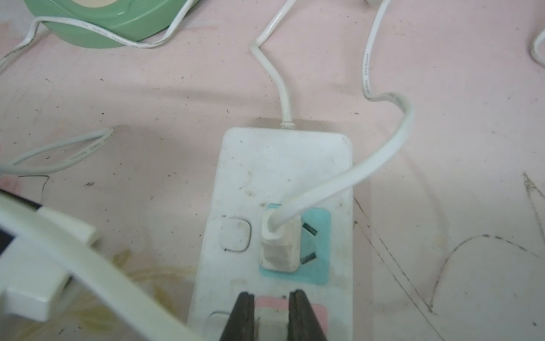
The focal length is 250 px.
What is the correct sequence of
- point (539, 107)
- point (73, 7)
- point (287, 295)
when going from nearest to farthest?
point (287, 295) < point (539, 107) < point (73, 7)

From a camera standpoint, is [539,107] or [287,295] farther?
[539,107]

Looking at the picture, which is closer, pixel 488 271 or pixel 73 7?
pixel 488 271

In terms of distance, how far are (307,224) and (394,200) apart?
2.55 inches

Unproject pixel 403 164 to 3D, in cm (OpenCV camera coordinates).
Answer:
(8.6, -0.4, 16.6)

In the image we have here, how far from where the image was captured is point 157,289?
0.155 metres

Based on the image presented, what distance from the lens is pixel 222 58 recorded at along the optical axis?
0.677ft

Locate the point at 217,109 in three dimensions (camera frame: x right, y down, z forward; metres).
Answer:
(-0.042, -0.044, 0.191)

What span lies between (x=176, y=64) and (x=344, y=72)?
0.454 feet

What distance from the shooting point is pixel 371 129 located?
17.5cm

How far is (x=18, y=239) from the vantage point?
81 millimetres

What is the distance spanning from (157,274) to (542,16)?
12.98 inches

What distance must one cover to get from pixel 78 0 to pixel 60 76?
6.3 centimetres

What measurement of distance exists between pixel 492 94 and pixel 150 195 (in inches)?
9.72

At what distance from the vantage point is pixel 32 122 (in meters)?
0.206

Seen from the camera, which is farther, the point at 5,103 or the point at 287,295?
the point at 5,103

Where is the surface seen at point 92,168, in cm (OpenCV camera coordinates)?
(-13.4, -0.2, 18.6)

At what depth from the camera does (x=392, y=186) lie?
0.533ft

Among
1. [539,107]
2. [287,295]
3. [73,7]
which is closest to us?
[287,295]

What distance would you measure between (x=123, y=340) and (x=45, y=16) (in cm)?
25.7

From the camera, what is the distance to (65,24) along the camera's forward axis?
213 mm

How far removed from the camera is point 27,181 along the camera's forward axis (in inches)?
7.35

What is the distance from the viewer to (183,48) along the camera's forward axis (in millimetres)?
215
